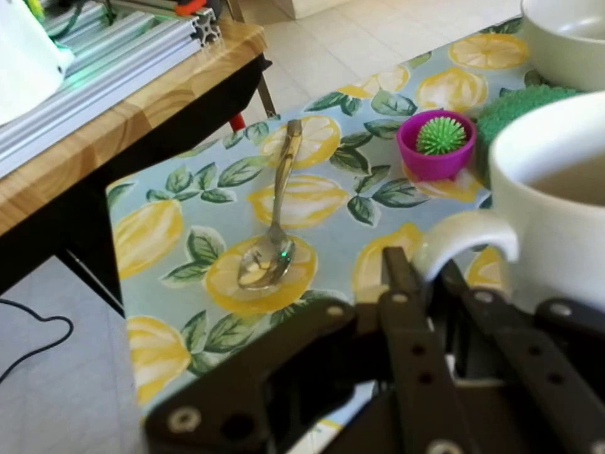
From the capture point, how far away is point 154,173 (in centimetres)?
44.3

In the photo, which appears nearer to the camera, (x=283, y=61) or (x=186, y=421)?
(x=186, y=421)

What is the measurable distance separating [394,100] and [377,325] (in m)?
0.36

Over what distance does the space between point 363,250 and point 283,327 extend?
0.22 m

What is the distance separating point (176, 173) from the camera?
0.44m

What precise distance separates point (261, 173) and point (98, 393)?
0.97 metres

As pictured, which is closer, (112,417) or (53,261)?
(112,417)

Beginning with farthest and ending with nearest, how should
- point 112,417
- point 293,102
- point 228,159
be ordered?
point 293,102, point 112,417, point 228,159

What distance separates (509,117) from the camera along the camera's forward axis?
1.093 feet

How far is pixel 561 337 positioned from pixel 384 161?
28.5 centimetres

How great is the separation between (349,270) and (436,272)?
172mm

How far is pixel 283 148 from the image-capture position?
0.42 meters

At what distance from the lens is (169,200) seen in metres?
0.41

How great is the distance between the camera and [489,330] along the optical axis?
10.7cm

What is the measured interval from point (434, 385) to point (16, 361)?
56.86 inches

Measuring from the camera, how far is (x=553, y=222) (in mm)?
120

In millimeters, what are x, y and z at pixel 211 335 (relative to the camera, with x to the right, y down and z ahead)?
(-59, 71, 304)

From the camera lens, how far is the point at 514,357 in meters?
0.09

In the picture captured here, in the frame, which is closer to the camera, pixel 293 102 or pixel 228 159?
pixel 228 159

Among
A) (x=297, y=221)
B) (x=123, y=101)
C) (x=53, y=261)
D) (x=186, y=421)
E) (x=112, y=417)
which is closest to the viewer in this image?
(x=186, y=421)

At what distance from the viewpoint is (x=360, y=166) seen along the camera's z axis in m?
0.39

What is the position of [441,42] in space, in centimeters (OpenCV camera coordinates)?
(61.4, -81.5, 200.2)

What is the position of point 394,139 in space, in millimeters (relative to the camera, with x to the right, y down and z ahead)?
(81, -77, 400)
